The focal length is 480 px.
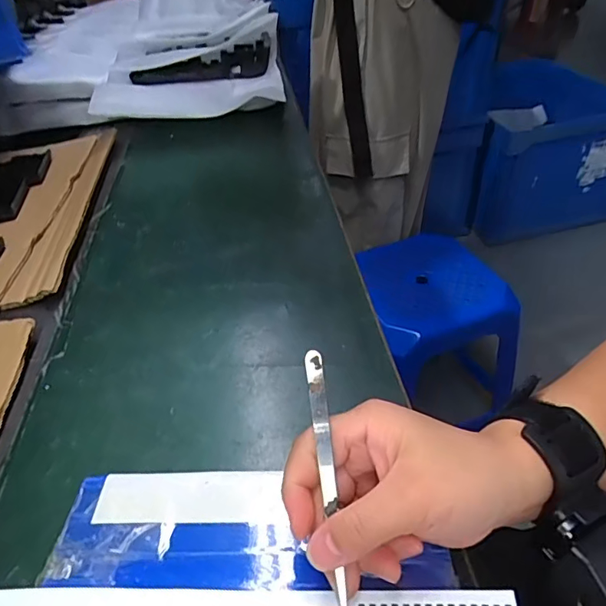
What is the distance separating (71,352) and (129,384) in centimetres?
6.8

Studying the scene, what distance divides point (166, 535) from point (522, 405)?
0.20 metres

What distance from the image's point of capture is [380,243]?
998 mm

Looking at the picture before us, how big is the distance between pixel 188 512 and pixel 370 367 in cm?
16.0

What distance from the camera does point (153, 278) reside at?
1.475ft

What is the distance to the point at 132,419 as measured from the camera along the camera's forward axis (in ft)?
1.07

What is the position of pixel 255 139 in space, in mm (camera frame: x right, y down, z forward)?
(-65, -226, 660)

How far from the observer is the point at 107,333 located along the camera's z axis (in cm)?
39.3

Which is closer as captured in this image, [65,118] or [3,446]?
[3,446]

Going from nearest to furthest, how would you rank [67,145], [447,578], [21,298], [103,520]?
[447,578], [103,520], [21,298], [67,145]

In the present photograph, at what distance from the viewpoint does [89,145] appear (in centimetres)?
66.8

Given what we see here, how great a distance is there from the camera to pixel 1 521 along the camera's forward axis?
0.28 metres

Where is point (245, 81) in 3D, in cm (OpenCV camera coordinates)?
(-8.6, -33.2, 71.7)

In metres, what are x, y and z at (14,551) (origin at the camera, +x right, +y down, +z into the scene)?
(-0.156, 0.135, 0.259)

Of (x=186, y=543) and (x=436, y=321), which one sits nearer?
(x=186, y=543)

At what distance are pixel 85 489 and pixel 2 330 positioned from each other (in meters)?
0.17

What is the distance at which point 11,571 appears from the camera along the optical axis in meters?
0.25

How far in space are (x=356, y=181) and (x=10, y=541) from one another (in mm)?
777

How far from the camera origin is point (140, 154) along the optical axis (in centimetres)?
72.4

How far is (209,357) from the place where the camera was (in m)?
0.37

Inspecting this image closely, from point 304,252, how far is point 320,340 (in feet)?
0.40

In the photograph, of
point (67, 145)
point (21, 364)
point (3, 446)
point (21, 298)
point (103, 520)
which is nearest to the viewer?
point (103, 520)
